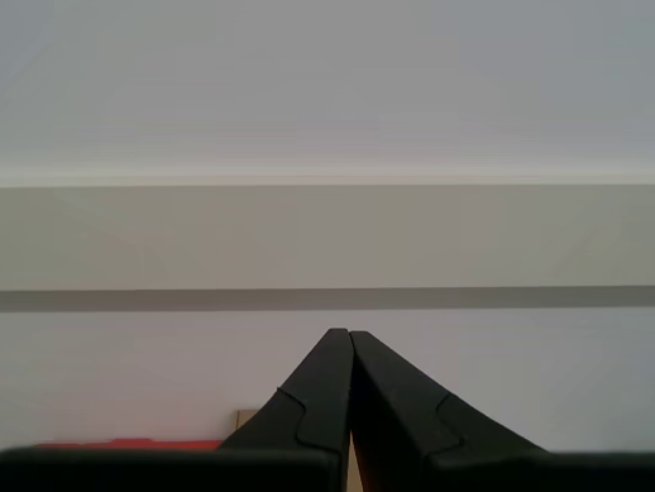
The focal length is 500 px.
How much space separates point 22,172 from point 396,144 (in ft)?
0.656

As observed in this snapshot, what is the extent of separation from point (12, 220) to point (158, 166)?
81 millimetres

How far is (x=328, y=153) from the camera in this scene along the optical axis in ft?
0.916

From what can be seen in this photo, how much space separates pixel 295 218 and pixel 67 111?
0.129 m

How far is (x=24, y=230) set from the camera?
0.252 metres

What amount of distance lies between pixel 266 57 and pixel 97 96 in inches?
3.41

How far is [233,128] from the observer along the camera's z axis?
26.3cm

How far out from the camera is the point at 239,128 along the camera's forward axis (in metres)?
0.264

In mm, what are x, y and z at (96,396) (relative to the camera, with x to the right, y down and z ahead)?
(-142, 92, 295)

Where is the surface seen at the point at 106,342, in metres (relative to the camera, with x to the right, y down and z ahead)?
(-0.130, 0.057, 0.286)

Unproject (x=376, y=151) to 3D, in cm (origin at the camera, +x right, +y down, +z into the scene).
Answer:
(2.7, -5.3, 28.5)

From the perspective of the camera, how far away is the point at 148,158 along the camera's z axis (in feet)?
0.845

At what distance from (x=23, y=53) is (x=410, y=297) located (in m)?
0.251

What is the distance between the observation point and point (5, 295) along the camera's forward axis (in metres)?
0.264

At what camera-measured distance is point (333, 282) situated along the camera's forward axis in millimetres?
302

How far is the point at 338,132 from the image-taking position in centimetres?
27.7

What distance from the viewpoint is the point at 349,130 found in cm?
27.8
